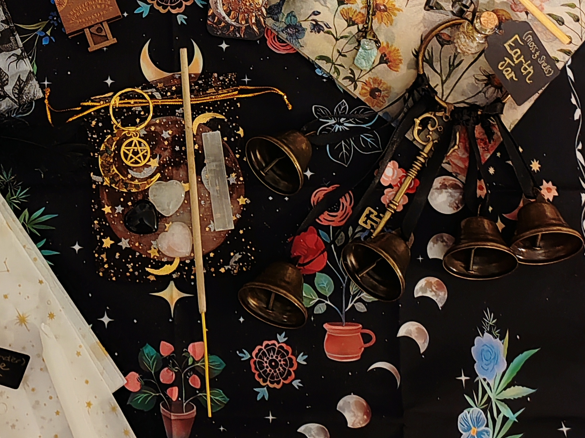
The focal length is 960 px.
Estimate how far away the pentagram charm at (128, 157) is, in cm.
55.2
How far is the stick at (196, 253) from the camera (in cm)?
55.3
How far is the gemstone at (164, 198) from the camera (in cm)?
55.5
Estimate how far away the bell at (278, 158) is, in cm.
55.1
